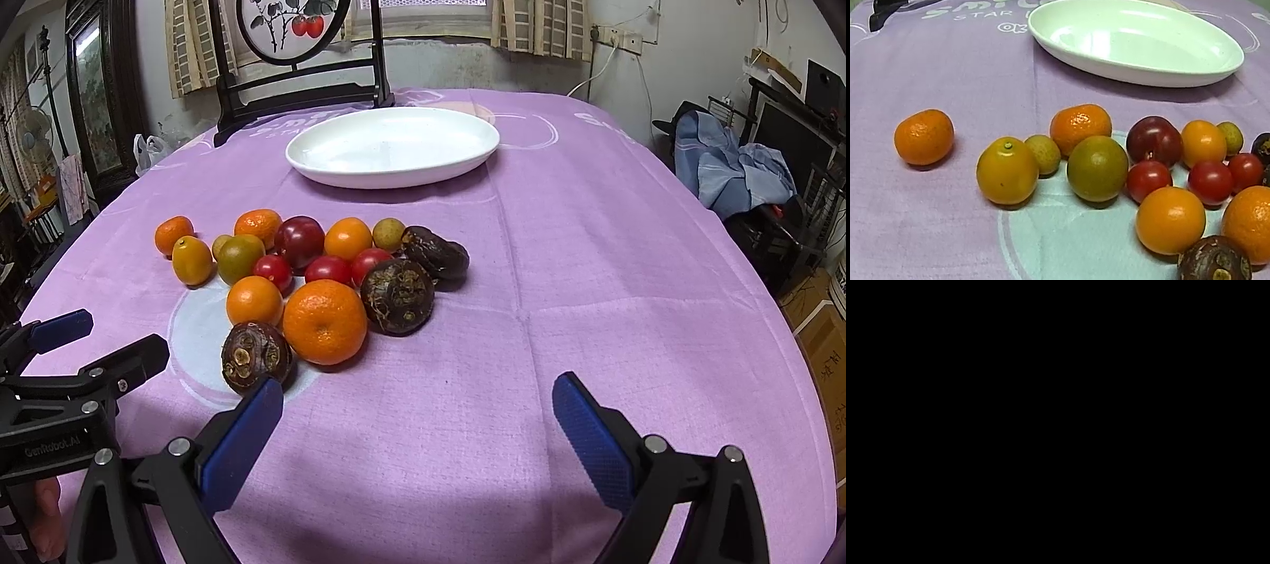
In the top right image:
### I'm curious how wide the yellow-orange citrus at (x=1007, y=171) is.
A. 36 mm
B. 20 mm
A

### Could you tell me whether the greenish citrus at (x=1096, y=168) would fit into a gap 49 mm wide?
A. No
B. Yes
B

### What's the distance from my viewpoint to the dark red plum at (x=1154, y=142)?
A. 893 mm
B. 205 mm
C. 428 mm
D. 1862 mm
B

### What distance is there between the dark red plum at (x=1154, y=142) and the greenish citrus at (x=1096, y=168)?
A. 81 mm
B. 237 mm
C. 47 mm
D. 139 mm
C

### Camera-to-white oval dish at (x=1134, y=38) range?
A. 560 mm
B. 381 mm
B

